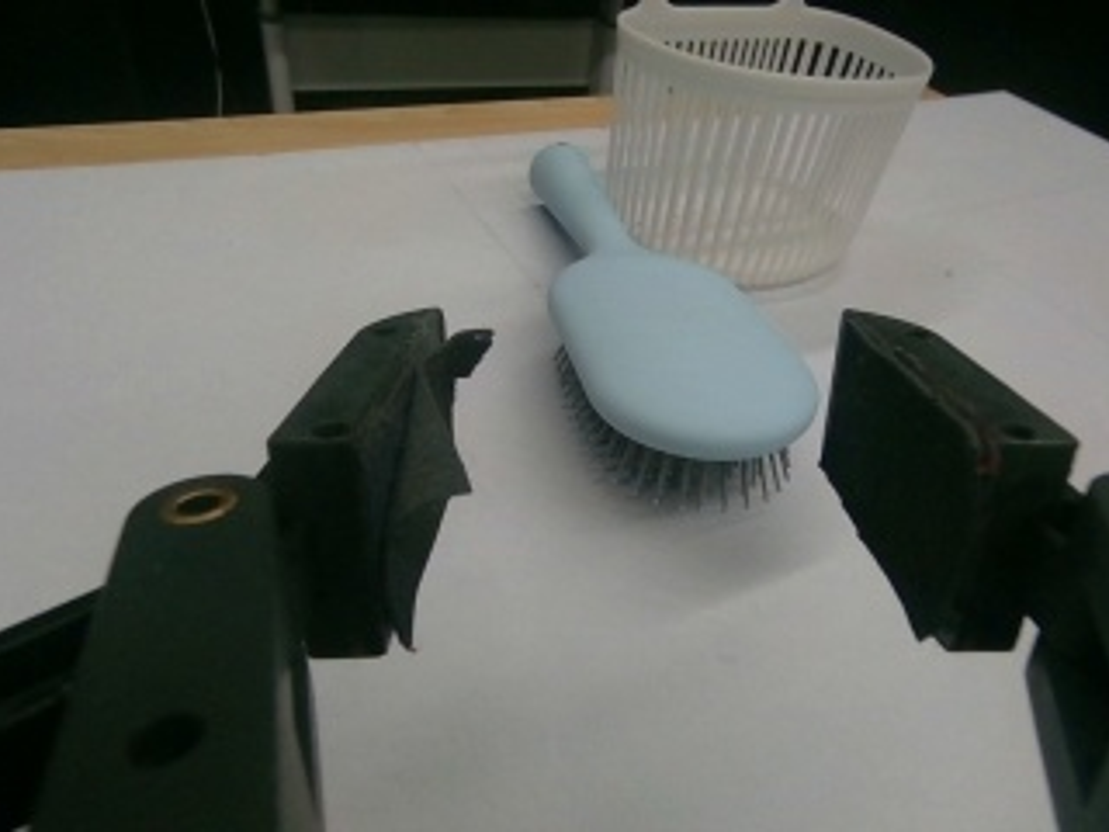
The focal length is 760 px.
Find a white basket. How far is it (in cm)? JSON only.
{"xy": [767, 95], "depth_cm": 27.7}
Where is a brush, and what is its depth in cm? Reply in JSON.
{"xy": [687, 379], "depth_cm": 21.9}
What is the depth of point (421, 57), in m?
1.669
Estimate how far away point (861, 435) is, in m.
0.103
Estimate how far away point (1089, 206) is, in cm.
48.7
